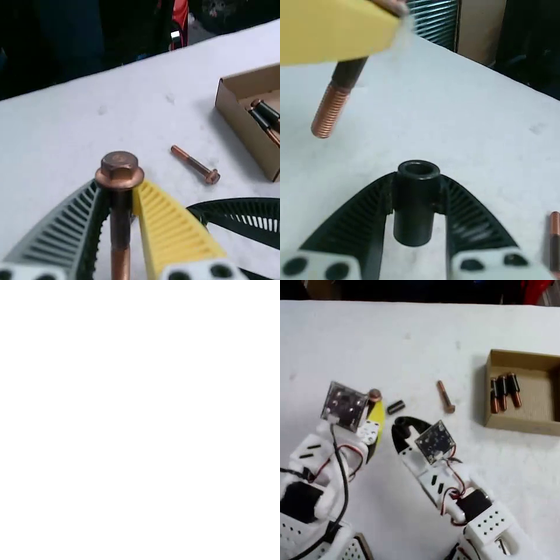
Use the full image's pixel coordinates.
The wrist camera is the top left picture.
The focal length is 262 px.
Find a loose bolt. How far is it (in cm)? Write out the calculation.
Location: (194, 165)
Edges: (171, 152), (218, 180)
Size in pixels = sqrt((218 - 171)^2 + (180 - 152)^2) = 55 px
Physical size: about 7.2 cm
Depth = focal length * physical size / size in pixels = 262 * 7.2 / 55 = 34.3 cm
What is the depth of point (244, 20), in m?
1.64
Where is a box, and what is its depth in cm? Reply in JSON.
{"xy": [244, 125], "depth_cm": 34.4}
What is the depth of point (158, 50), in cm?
80.6
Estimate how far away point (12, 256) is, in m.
0.08
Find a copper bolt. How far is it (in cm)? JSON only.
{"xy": [119, 172], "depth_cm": 11.4}
